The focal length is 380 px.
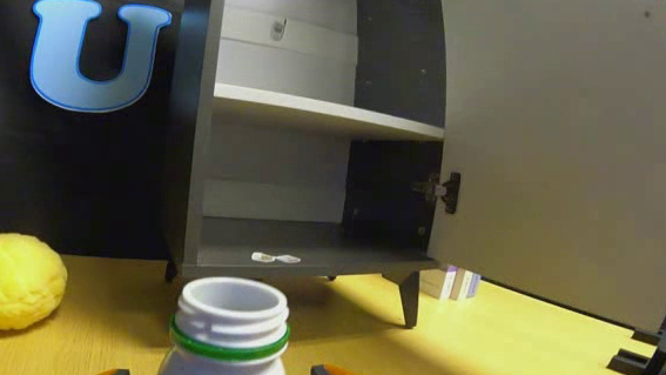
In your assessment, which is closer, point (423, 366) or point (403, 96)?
point (423, 366)

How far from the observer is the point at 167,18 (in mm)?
737

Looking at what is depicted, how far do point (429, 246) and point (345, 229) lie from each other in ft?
0.631

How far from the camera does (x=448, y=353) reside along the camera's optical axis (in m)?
0.506

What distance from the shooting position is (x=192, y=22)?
0.462 meters

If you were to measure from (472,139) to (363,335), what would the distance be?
0.359 meters

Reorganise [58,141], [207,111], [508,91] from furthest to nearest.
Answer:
1. [58,141]
2. [508,91]
3. [207,111]

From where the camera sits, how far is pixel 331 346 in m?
0.487

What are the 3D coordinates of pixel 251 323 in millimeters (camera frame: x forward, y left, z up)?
(102, 22, -46)

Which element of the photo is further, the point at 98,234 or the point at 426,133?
the point at 98,234

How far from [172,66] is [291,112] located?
489 mm

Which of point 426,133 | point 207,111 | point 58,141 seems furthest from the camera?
point 58,141

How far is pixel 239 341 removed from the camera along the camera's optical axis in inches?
3.94

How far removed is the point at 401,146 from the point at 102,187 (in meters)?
0.612

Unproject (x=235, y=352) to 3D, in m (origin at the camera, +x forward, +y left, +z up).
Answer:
(0.099, 0.026, -0.056)

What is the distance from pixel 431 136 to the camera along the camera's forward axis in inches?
21.41

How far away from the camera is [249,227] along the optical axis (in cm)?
60.7

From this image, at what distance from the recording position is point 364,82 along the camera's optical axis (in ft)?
2.534

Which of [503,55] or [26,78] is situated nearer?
[503,55]

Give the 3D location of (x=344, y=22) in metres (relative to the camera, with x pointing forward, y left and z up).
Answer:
(0.789, -0.050, 0.421)

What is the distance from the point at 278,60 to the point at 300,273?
19.39 inches

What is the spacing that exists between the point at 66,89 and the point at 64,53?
98 mm

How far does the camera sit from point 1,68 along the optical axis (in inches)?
20.54
